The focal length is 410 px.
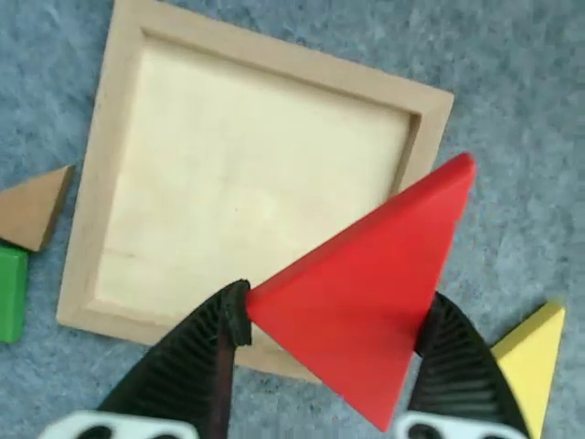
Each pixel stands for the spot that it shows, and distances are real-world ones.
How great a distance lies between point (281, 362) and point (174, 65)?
0.117 m

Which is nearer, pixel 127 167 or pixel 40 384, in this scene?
pixel 127 167

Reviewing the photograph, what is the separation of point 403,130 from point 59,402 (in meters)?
0.177

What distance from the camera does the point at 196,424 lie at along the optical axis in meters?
0.076

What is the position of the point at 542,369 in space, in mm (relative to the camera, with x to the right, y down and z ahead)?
(98, 61, 169)

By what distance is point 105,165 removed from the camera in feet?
0.480

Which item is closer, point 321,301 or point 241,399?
point 321,301

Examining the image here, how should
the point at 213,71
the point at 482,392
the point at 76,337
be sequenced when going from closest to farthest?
the point at 482,392
the point at 213,71
the point at 76,337

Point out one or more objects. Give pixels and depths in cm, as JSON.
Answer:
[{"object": "red triangle", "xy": [366, 284], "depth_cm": 10.3}]

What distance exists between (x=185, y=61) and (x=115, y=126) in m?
0.033

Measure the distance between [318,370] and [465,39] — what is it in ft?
0.413

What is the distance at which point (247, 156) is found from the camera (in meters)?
0.152

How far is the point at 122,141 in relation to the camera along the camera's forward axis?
145mm

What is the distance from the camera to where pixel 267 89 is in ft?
0.485

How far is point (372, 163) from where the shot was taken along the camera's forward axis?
0.155m

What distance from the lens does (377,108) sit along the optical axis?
0.493 feet

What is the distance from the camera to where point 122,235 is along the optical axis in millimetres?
154

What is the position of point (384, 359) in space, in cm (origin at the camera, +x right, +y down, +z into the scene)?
(2.3, 3.9, 11.4)
